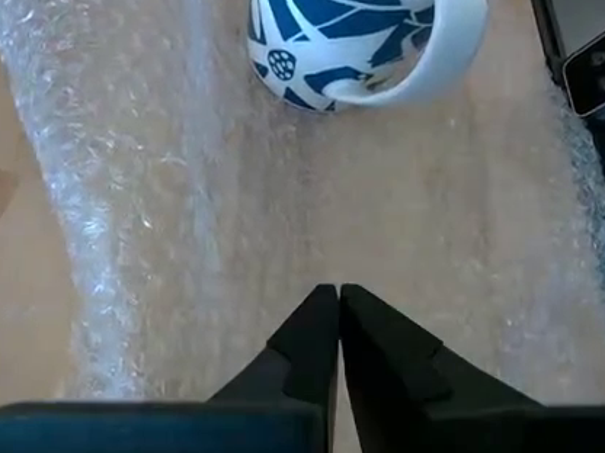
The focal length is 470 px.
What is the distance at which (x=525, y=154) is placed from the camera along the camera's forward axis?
264mm

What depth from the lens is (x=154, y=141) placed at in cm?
18.8

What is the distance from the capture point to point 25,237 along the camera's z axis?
15.8cm

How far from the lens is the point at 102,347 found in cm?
15.5

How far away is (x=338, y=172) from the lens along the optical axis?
0.215 m

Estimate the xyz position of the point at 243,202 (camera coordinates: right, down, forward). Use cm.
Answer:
(-2.4, -1.0, 19.2)

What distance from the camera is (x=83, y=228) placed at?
166 millimetres

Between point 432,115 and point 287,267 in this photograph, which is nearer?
point 287,267

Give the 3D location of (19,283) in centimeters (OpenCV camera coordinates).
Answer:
(-9.3, 1.9, 15.3)

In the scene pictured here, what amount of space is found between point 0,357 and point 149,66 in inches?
4.95

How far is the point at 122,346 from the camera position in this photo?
0.517 feet

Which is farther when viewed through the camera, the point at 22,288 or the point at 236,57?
the point at 236,57

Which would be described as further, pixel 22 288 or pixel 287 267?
pixel 287 267

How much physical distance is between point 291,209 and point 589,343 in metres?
0.162

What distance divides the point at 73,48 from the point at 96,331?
0.115 m

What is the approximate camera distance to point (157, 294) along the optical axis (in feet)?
0.549

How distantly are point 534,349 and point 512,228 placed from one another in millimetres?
60

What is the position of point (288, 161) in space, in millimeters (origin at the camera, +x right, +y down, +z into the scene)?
(-6, -29, 207)

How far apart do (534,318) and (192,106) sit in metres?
0.185

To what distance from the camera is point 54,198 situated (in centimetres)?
16.6

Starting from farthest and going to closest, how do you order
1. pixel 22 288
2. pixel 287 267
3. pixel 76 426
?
pixel 287 267, pixel 22 288, pixel 76 426

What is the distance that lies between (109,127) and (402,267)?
0.443ft

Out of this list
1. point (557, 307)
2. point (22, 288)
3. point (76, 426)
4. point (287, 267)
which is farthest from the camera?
point (557, 307)
